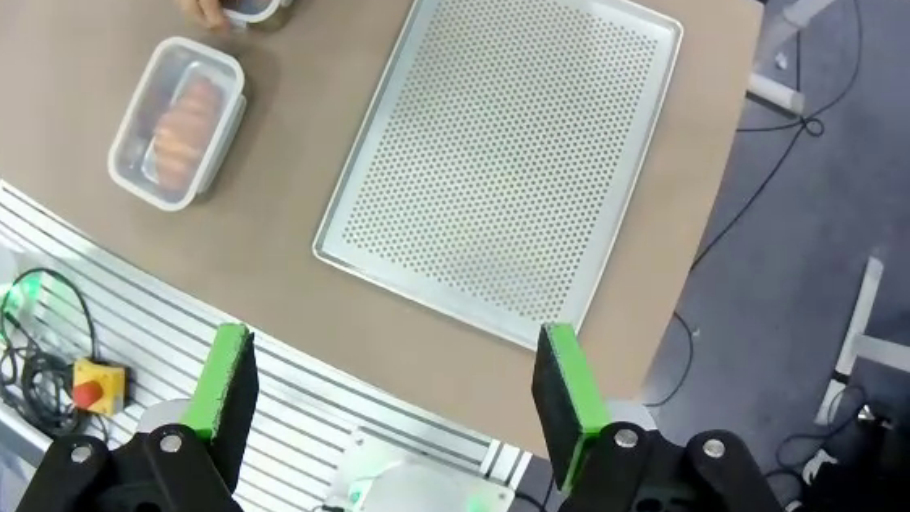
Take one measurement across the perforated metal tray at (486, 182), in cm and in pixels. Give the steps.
True size: about 30.9 cm
Opposite edges: (375, 91), (628, 195)
Size in pixels = sqrt((628 - 375)^2 + (195 - 91)^2) = 274 px
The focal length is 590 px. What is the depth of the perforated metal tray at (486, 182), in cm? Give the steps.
Distance = focal length * true size / size in pixels = 590 * 30.9 / 274 = 66.5 cm
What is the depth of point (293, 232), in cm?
67.4
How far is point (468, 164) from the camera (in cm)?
64.6
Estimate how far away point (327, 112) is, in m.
0.681
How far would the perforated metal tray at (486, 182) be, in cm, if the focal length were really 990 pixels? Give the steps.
Distance = focal length * true size / size in pixels = 990 * 30.9 / 274 = 111.6 cm
